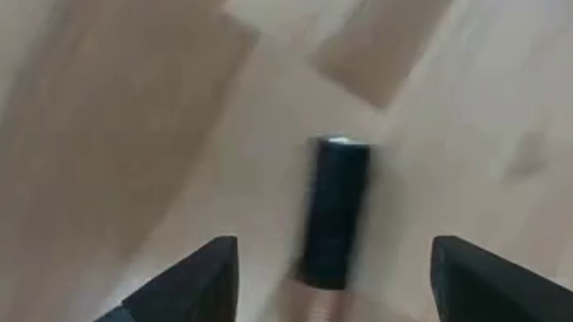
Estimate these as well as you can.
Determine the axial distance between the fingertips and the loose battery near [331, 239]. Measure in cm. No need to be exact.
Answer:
1 cm ahead.
